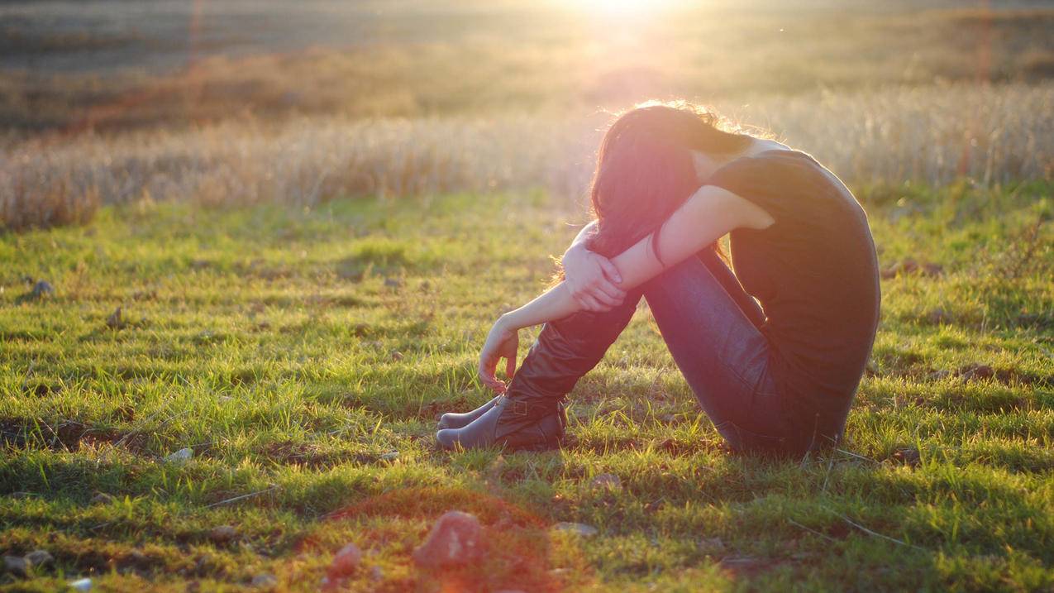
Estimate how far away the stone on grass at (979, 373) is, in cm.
443.8
